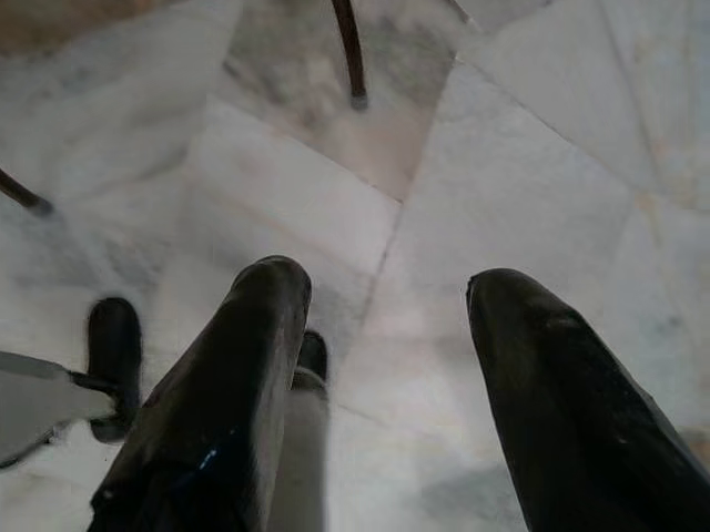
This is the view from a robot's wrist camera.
- How long would a straight line from the pale tiled floor seen at x=534, y=121 to the spot at pixel x=594, y=137 be (inches)? Roughly is fine. Number only.
= 4
- How far into the scene is the spot at pixel x=81, y=261, counting from the camera (inches)? Roughly is fine. Number only.
= 25
- In this picture, how far from the camera is the pale tiled floor seen at x=534, y=121 (inches)? Roughly is fine. Number only.
= 27
- Tell me the distance from the camera to the spot at pixel x=64, y=267. [inches] Roughly is fine. Number only.
= 25
- Depth estimate for the spot at pixel x=508, y=180, please. [inches] Roughly is fine. Number only.
= 27
- What distance separates the spot at pixel x=81, y=261 from the spot at pixel x=378, y=473 (inches)? Roughly is fine. Number only.
= 21
- 52 in: is the spot at pixel x=347, y=282 farther than that from the camera? Answer yes or no.
= no
